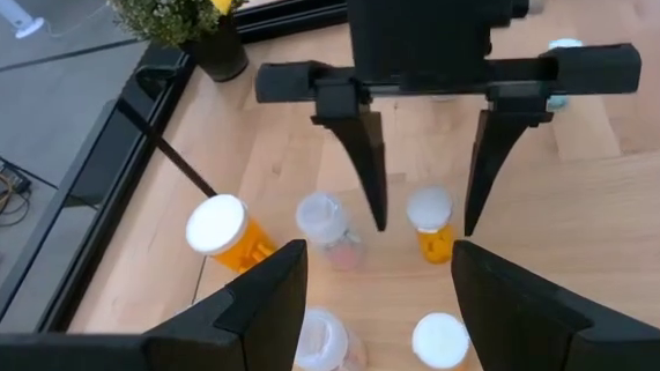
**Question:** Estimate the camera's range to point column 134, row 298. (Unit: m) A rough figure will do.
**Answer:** Somewhere near 0.39 metres.

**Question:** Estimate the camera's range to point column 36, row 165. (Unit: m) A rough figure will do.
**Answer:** About 2.32 metres.

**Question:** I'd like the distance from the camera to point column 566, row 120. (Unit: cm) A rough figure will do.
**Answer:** Approximately 34 centimetres.

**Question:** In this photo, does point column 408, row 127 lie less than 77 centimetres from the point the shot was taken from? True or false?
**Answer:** true

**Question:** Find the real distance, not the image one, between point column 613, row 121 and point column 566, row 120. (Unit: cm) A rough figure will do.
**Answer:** Close to 4 centimetres.

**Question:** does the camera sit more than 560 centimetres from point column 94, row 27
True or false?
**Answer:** false

